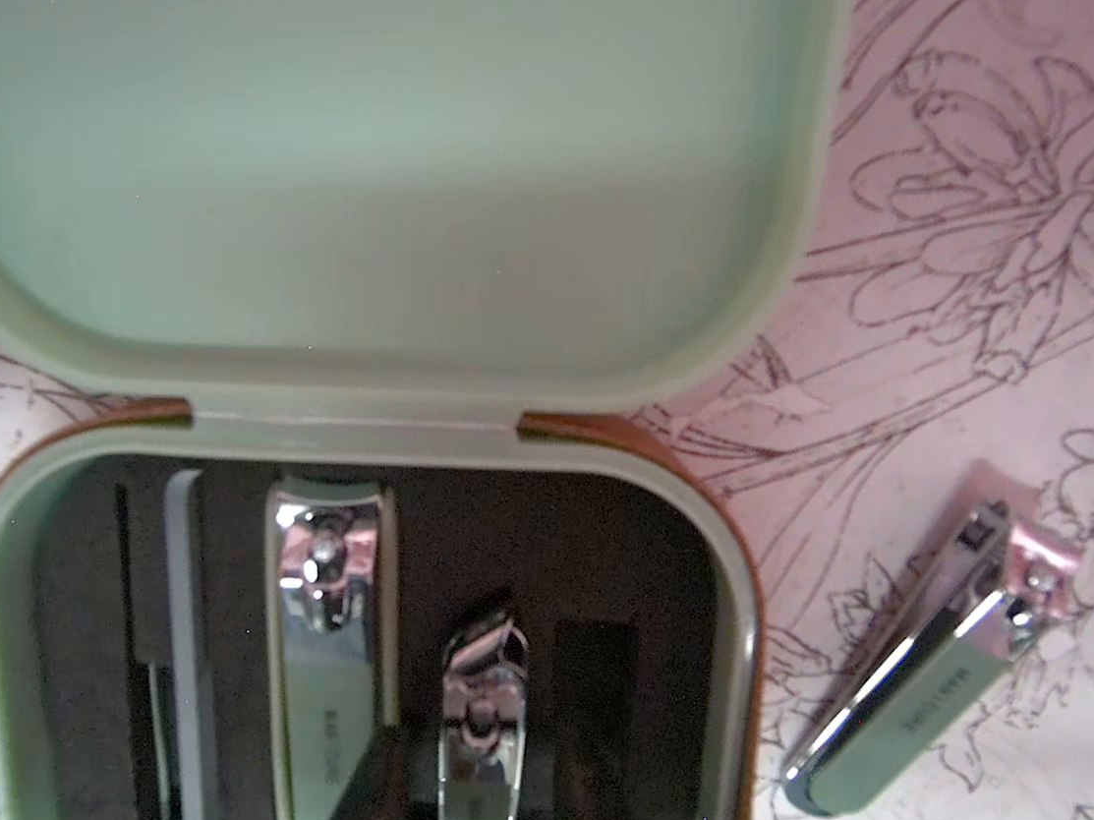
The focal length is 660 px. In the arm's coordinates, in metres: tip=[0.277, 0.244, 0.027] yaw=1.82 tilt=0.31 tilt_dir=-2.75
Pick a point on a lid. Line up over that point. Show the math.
Lid: pixel (356, 107)
Where the gripper would land: (488, 749)
Error right in the image ~ -0.019 m
Error up in the image ~ 0.086 m
Image right, in the arm's axes = (cos(yaw), sin(yaw)) = (cos(1.82), sin(1.82)) = (-0.247, 0.969)
Image up, in the arm's axes = (-sin(yaw), cos(yaw)) = (-0.969, -0.247)
Move = error right * image right + error up * image up = -0.019 * (-0.247, 0.969) + 0.086 * (-0.969, -0.247) = (-0.079, -0.040) m
Target = tip + move = (0.277, 0.244) + (-0.079, -0.040) = (0.198, 0.204) m
Length of the move = sqrt((-0.079)**2 + (-0.040)**2) = 0.089 m
Lined up before the move (within 0.02 m)? 0.089 >= 0.02, so no
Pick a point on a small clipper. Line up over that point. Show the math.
Small clipper: pixel (992, 594)
Where the gripper would land: (488, 749)
Error right in the image ~ 0.072 m
Error up in the image ~ 0.023 m
Image right, in the arm's axes = (cos(yaw), sin(yaw)) = (cos(1.82), sin(1.82)) = (-0.247, 0.969)
Image up, in the arm's axes = (-sin(yaw), cos(yaw)) = (-0.969, -0.247)
Move = error right * image right + error up * image up = 0.072 * (-0.247, 0.969) + 0.023 * (-0.969, -0.247) = (-0.040, 0.064) m
Target = tip + move = (0.277, 0.244) + (-0.040, 0.064) = (0.237, 0.308) m
Length of the move = sqrt((-0.040)**2 + 0.064**2) = 0.075 m
Lined up before the move (within 0.02 m)? 0.075 >= 0.02, so no
